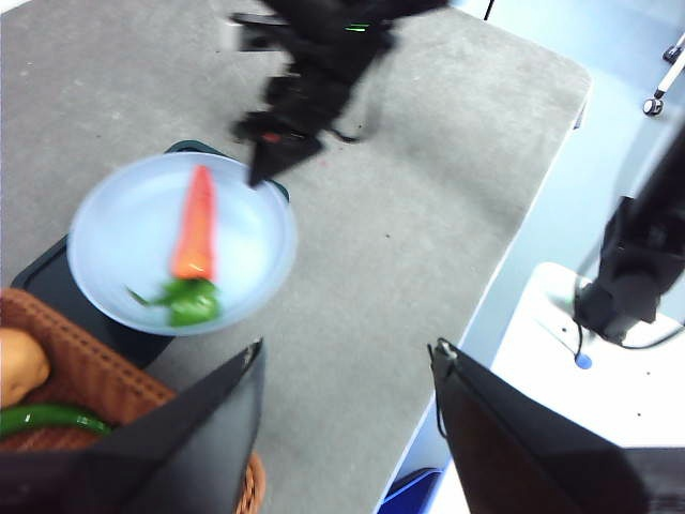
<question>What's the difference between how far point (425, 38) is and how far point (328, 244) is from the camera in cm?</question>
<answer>I'd say 25.5 cm.</answer>
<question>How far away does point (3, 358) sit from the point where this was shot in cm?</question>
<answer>Roughly 37.4 cm from the viewpoint.</answer>
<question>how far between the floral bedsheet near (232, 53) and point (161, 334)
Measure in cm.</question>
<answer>I can't tell, because I don't see any floral bedsheet.</answer>
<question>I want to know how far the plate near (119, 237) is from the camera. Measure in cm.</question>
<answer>The camera is 51.7 cm from the plate near (119, 237).</answer>
